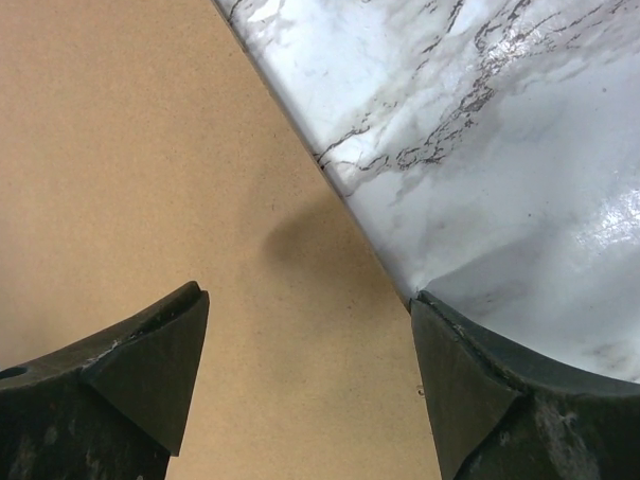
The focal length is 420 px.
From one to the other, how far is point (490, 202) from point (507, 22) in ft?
0.168

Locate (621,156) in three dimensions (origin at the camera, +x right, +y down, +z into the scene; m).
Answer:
(0.083, -0.023, 0.113)

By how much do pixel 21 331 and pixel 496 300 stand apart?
0.988 ft

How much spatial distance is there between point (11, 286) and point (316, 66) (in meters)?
0.255

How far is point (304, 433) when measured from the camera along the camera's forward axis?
0.196 m

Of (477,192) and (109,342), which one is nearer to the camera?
(109,342)

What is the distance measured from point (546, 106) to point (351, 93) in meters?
0.059

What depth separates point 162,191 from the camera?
18.7cm

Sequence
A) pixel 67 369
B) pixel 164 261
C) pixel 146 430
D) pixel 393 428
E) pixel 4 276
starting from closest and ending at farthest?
pixel 67 369 → pixel 146 430 → pixel 393 428 → pixel 164 261 → pixel 4 276

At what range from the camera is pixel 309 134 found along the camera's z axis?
14.9 centimetres

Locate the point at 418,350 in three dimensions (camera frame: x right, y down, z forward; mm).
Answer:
(32, 36, 136)

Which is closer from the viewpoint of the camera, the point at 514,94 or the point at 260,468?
the point at 514,94

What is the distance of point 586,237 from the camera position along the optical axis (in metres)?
0.122

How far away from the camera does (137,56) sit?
0.561 feet

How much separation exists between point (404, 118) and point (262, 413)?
153mm

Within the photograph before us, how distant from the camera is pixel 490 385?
0.077m

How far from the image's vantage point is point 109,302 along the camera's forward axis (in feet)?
0.750

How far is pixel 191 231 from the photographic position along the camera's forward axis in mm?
187

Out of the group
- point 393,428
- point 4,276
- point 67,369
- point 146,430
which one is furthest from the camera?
point 4,276

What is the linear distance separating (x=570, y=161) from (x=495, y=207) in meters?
0.024

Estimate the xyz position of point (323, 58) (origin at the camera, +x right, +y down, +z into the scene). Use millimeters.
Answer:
(1, -60, 139)

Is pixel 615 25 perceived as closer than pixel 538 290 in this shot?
Yes

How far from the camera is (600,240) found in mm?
121
